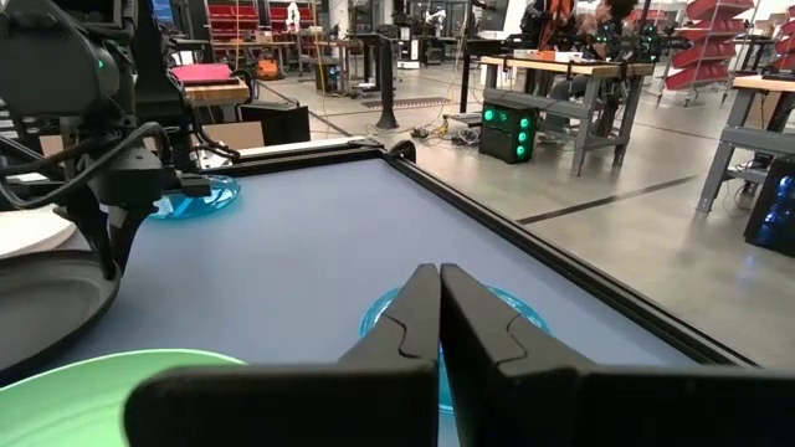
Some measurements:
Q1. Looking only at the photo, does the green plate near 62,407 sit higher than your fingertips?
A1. No

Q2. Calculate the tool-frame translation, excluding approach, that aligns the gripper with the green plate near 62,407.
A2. Left by 23.5 centimetres, then down by 15.3 centimetres

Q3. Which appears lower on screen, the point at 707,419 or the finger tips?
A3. The point at 707,419

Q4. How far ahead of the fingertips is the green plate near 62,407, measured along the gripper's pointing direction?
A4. About 10.7 centimetres

